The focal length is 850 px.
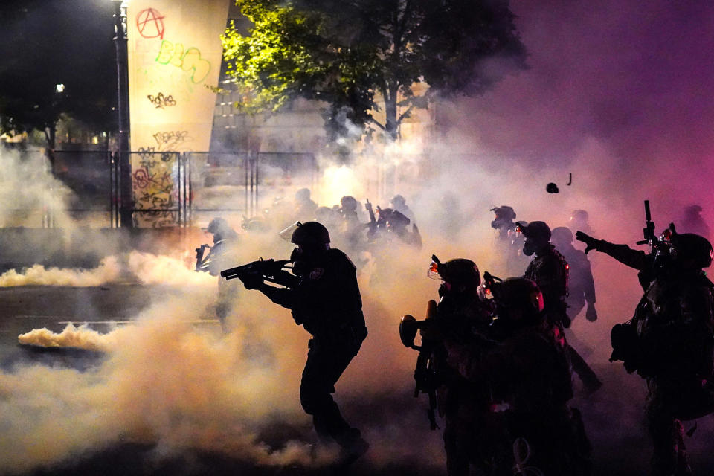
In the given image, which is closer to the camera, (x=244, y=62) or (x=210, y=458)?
(x=210, y=458)

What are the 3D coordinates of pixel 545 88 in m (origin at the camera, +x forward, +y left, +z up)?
(18.34, -4.09, 3.23)

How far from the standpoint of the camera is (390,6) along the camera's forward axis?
54.3 feet

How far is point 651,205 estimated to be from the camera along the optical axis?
1733 cm

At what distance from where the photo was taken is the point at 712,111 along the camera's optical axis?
53.2 feet

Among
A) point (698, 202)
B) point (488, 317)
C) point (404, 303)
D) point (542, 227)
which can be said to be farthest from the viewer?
point (698, 202)

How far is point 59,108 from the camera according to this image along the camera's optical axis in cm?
2698

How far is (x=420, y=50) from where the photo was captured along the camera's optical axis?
54.3 feet

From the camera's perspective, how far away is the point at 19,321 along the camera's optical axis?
460 inches

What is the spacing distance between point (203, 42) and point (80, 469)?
14.3m

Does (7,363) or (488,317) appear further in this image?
(7,363)

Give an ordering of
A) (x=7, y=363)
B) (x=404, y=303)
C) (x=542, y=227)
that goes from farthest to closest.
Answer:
(x=404, y=303), (x=7, y=363), (x=542, y=227)

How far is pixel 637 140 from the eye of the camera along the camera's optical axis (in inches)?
680

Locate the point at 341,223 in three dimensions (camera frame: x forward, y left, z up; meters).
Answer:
(13.15, 0.25, 0.23)

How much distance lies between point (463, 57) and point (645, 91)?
154 inches

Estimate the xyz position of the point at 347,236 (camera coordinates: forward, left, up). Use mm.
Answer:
(13016, 143, 17)

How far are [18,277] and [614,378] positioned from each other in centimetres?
1139

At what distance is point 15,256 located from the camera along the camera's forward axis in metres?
17.6

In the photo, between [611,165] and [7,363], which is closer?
[7,363]

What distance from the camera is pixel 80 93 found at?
26.6m

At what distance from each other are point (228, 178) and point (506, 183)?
19.6 ft

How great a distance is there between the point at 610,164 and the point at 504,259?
24.0 feet

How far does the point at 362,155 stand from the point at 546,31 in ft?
15.3
